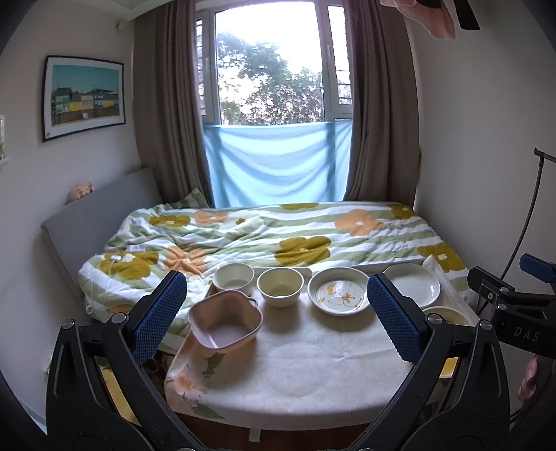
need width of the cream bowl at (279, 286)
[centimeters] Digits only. 11.6
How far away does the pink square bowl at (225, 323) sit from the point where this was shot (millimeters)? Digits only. 463
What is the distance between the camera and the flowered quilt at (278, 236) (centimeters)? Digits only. 118.6
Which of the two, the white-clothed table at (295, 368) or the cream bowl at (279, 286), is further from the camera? cream bowl
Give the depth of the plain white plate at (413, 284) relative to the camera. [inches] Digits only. 19.9
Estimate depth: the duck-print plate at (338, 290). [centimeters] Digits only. 53.5
